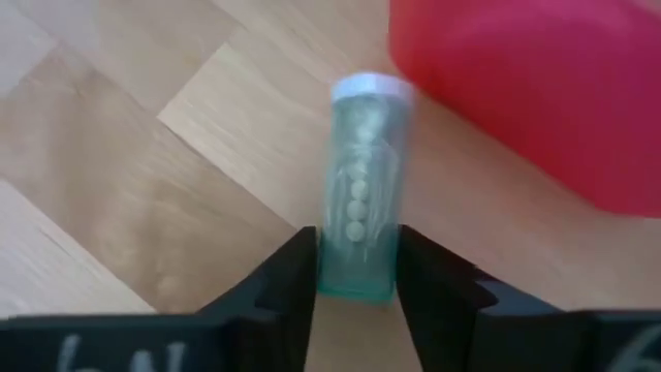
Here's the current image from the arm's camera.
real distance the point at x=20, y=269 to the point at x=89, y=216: 2.6 centimeters
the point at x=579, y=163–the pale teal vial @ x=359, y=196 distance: 6.9 centimeters
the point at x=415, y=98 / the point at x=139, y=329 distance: 11.0 centimeters
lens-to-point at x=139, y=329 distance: 3.3 centimeters
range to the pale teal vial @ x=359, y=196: 9.9 centimeters
